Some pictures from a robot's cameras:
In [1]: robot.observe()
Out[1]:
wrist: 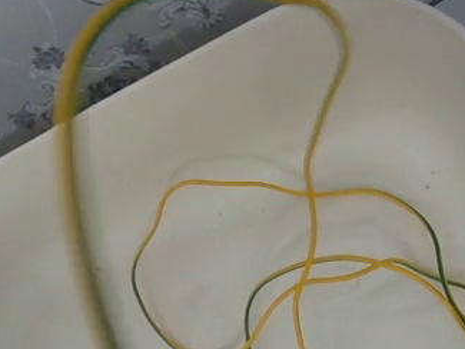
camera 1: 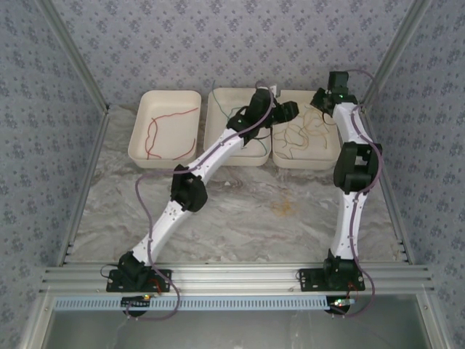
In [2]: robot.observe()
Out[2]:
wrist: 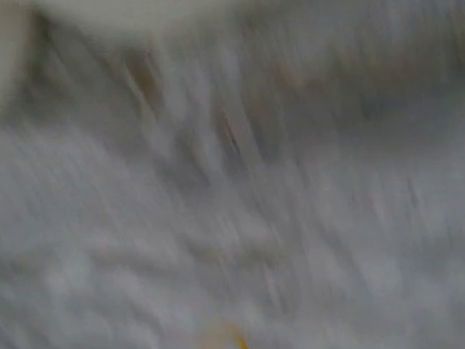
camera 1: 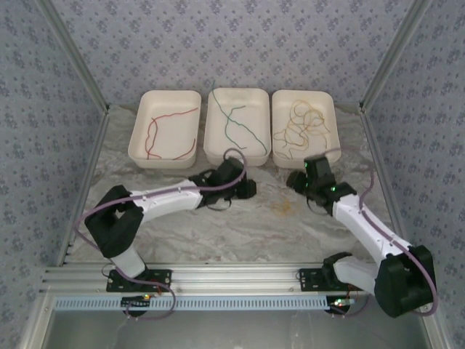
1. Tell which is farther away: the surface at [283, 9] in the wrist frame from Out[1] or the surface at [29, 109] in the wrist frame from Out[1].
the surface at [29, 109] in the wrist frame from Out[1]
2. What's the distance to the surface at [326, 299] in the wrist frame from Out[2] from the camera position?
18.5 cm
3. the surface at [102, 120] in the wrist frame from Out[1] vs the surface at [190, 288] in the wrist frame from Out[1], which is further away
the surface at [190, 288] in the wrist frame from Out[1]
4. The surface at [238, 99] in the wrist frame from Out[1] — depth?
20.1 cm
